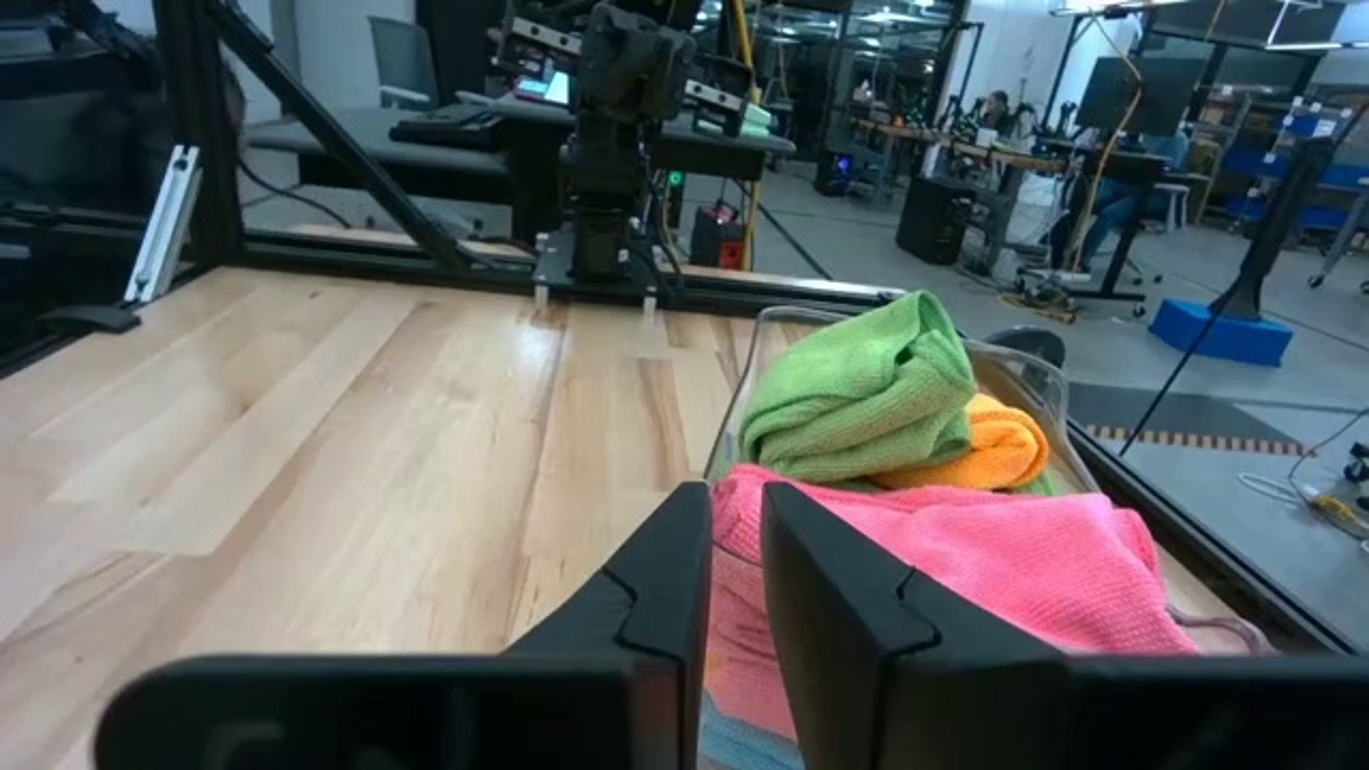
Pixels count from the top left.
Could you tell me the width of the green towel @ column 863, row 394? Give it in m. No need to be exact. 0.10
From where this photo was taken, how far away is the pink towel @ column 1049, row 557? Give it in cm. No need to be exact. 22
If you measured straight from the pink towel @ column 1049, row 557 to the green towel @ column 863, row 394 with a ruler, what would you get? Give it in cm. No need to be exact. 10
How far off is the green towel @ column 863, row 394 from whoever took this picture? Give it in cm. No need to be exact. 29
